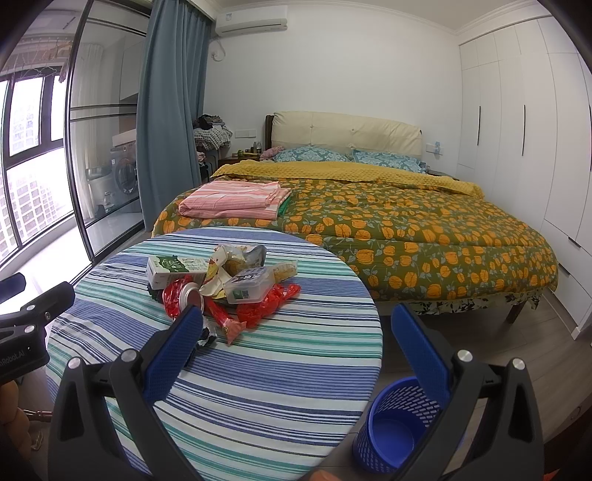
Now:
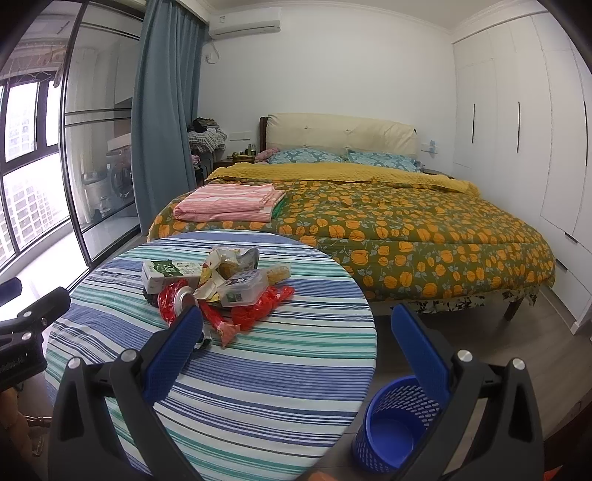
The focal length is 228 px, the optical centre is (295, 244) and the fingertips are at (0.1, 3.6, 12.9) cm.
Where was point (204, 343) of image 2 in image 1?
[209, 340]
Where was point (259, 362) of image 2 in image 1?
[265, 360]
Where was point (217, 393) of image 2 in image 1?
[222, 390]
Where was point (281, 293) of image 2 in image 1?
[288, 291]
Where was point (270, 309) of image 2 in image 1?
[276, 306]
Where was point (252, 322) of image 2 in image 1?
[258, 320]
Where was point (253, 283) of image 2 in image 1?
[259, 280]
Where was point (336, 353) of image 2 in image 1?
[342, 352]
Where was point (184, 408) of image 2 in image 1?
[188, 406]
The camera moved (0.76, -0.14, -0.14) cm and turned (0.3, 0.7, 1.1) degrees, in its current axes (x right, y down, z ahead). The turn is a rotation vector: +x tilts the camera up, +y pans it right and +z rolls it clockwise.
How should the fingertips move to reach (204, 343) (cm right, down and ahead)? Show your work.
Match in image 1: (209, 340)
Lens distortion: too large to triangulate
Depth by eye ≈ 29.1 cm
Right of the camera ≈ -13.3 cm
Down from the camera ≈ 14.4 cm
Offset = (right, down, depth) - fingertips = (-13.3, 14.4, 29.1) - (0.1, 3.6, 12.9) = (-13.4, 10.8, 16.2) cm
If I closed now, would that point be between the fingertips? no
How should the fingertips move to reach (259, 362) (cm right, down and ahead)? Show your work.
Match in image 1: (265, 360)
Lens distortion: too large to triangulate
Depth by eye ≈ 27.9 cm
Right of the camera ≈ -5.0 cm
Down from the camera ≈ 16.0 cm
Offset = (right, down, depth) - fingertips = (-5.0, 16.0, 27.9) - (0.1, 3.6, 12.9) = (-5.1, 12.4, 15.0) cm
If I closed now, would that point be between the fingertips? no
